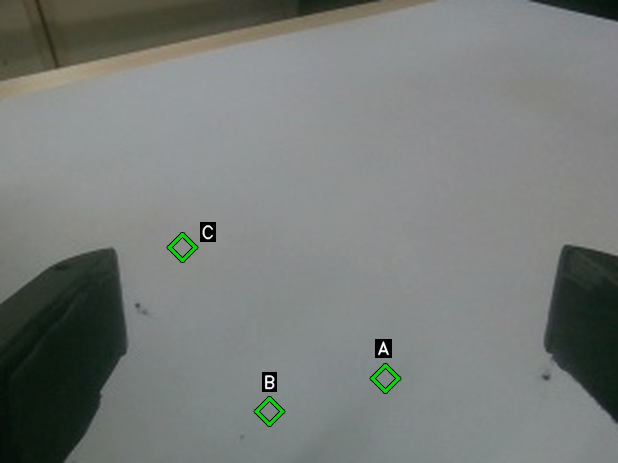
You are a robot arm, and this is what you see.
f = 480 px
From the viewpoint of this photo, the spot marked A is 0.18 m away.
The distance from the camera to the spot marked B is 0.17 m.
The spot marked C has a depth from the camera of 0.23 m.
